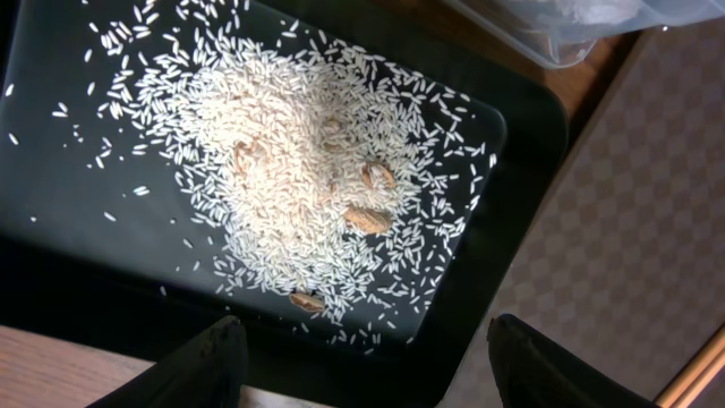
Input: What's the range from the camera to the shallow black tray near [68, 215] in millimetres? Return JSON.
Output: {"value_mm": 189}
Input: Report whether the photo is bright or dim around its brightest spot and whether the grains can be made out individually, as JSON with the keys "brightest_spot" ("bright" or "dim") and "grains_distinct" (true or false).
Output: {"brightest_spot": "bright", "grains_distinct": true}
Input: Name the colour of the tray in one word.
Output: Black
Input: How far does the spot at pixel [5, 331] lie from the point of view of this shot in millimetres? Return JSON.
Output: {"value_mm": 204}
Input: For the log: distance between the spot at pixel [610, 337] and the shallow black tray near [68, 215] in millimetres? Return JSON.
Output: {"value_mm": 337}
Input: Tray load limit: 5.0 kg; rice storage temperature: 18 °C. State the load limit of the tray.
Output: 5.0 kg
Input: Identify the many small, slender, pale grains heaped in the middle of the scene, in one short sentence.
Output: They look like grains of uncooked rice.
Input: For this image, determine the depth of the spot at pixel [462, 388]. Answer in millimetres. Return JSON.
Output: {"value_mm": 243}
